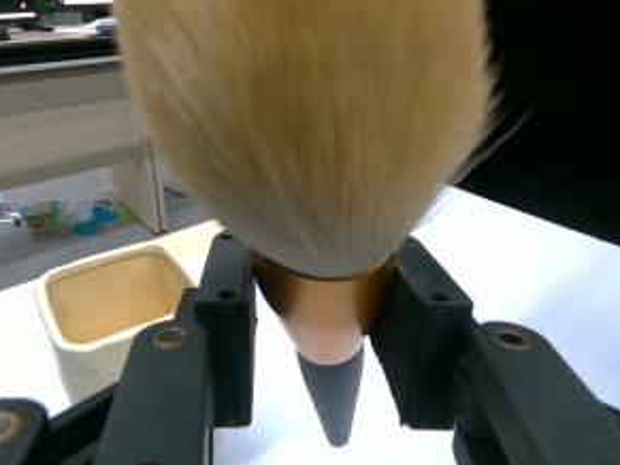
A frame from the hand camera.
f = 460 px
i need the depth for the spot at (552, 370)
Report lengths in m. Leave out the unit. 0.067
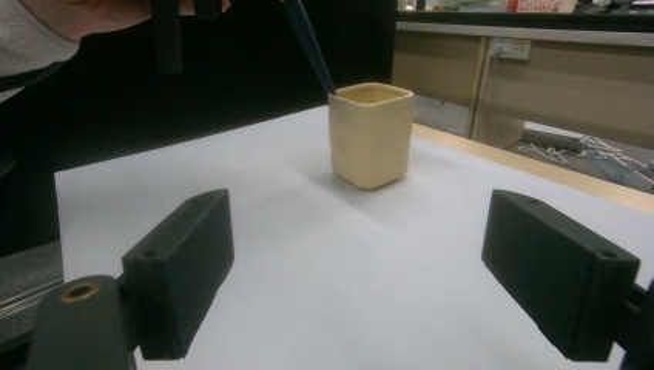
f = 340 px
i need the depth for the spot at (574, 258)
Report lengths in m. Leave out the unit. 0.072
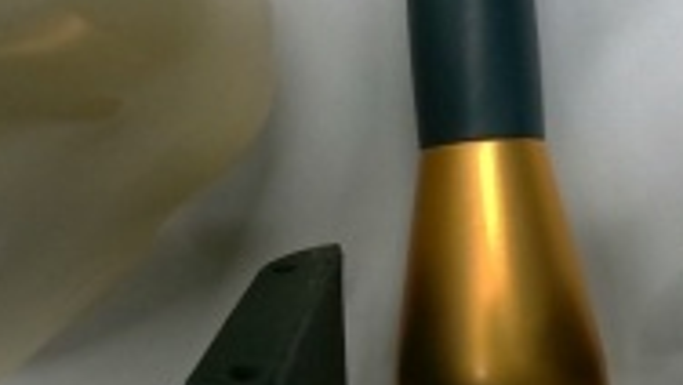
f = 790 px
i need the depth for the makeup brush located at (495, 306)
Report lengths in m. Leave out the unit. 0.095
